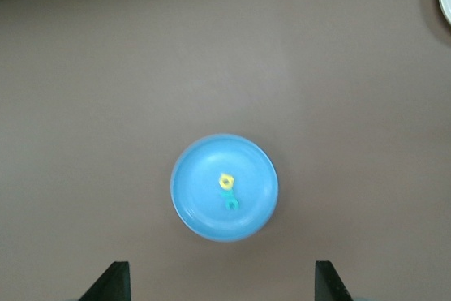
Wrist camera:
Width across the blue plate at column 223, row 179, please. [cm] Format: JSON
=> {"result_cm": 19.8}
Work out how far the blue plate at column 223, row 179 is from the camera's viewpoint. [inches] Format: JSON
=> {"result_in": 23.5}
